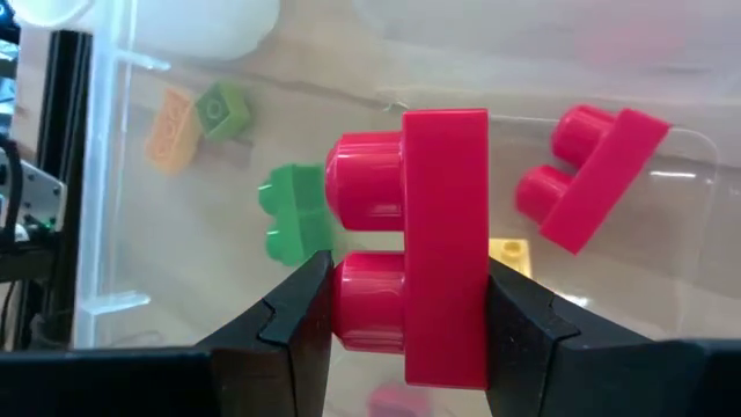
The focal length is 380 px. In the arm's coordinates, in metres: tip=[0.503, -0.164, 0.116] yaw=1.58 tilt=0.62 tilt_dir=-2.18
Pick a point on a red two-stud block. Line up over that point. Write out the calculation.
Red two-stud block: pixel (417, 244)
Going straight down, the gripper lands at: (405, 272)
Error right in the picture: about 0.012 m
Error up in the picture: about 0.010 m
Picture right, in the arm's axes = (cos(yaw), sin(yaw)) = (cos(1.58), sin(1.58)) = (-0.009, 1.000)
Picture up, in the arm's axes = (-sin(yaw), cos(yaw)) = (-1.000, -0.009)
Move = error right * picture right + error up * picture up = 0.012 * (-0.009, 1.000) + 0.010 * (-1.000, -0.009) = (-0.010, 0.012) m
New position = tip + move = (0.503, -0.164) + (-0.010, 0.012) = (0.493, -0.152) m
Distance to move = sqrt((-0.010)^2 + 0.012^2) = 0.016 m
Lined up already (within 0.02 m)? 0.016 < 0.02, so yes
